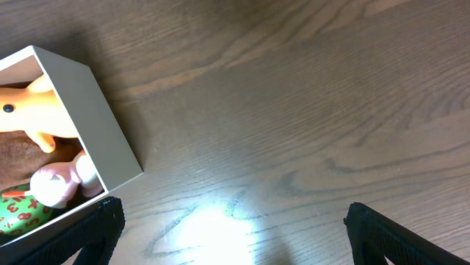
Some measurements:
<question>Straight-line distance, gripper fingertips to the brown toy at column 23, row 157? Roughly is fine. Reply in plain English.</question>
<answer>Estimated at 33 cm.</answer>
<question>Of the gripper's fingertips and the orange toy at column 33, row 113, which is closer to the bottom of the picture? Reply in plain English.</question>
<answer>The gripper's fingertips are closer to the bottom edge than the orange toy at column 33, row 113.</answer>
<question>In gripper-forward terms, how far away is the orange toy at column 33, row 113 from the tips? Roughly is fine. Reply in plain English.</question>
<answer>Around 20 cm to go.</answer>
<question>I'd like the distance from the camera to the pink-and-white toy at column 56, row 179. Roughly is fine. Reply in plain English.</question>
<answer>I'd estimate 29 cm.</answer>
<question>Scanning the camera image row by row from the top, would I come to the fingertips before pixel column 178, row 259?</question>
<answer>Yes.</answer>
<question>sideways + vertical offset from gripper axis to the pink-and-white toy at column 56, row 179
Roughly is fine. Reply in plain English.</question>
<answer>It's 22 cm to the left and 10 cm down.</answer>
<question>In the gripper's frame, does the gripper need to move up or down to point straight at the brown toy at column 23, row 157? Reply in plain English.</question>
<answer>To aim directly at the brown toy at column 23, row 157, the end effector must shift, in its own frame, down.</answer>
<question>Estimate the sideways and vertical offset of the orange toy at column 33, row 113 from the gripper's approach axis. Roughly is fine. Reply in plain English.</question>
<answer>In gripper coordinates, pointing the fingers straight at the orange toy at column 33, row 113 calls for a shift of 25 cm to the left and 3 cm down.</answer>
